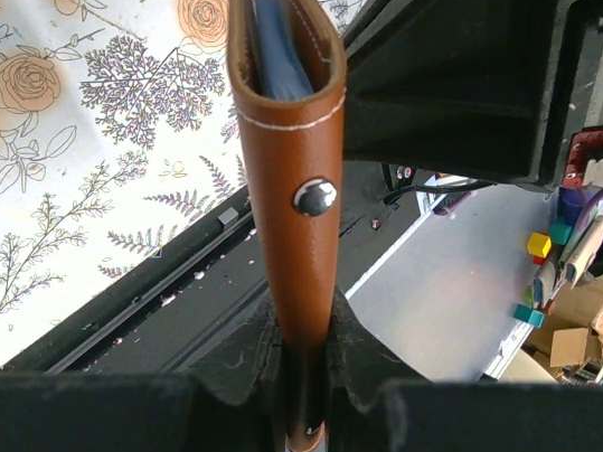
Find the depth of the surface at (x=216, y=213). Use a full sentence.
The surface at (x=216, y=213) lies at roughly 32.6 cm from the camera.

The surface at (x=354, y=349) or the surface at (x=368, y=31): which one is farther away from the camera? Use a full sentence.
Between the surface at (x=354, y=349) and the surface at (x=368, y=31), the more distant from the lens is the surface at (x=368, y=31).

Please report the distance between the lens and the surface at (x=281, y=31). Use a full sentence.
The range from the camera to the surface at (x=281, y=31) is 8.1 cm.

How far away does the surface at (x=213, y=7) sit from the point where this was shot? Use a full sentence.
The surface at (x=213, y=7) lies at roughly 28.1 cm from the camera.

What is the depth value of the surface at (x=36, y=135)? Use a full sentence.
The picture puts the surface at (x=36, y=135) at a depth of 23.6 cm.

